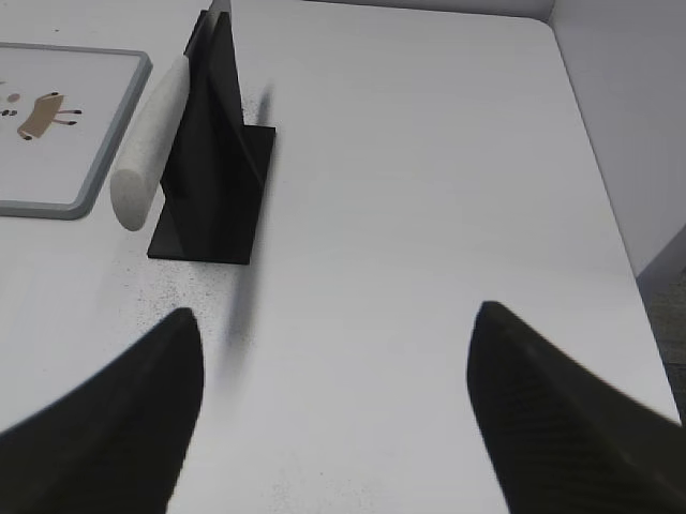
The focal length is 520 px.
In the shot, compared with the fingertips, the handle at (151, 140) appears higher.
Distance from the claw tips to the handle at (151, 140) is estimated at 0.202 m.
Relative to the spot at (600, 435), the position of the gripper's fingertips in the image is higher.
